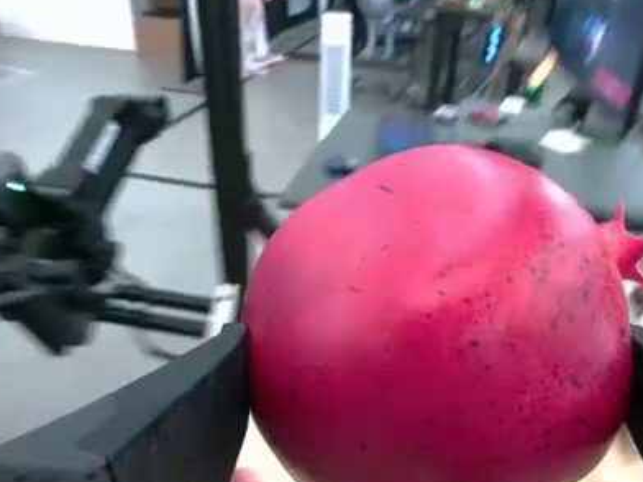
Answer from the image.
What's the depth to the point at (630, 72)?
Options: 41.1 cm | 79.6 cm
79.6 cm
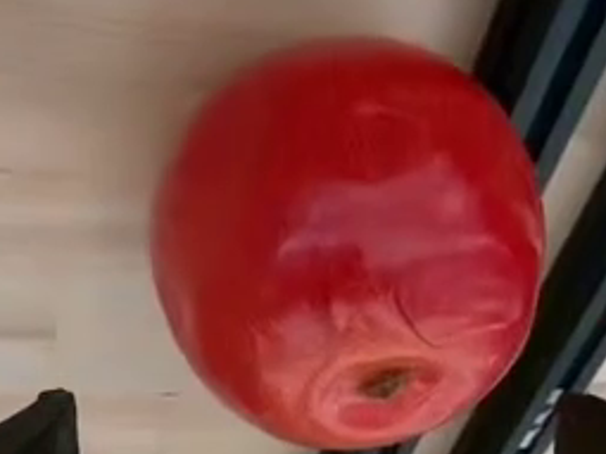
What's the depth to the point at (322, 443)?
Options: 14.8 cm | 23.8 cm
14.8 cm
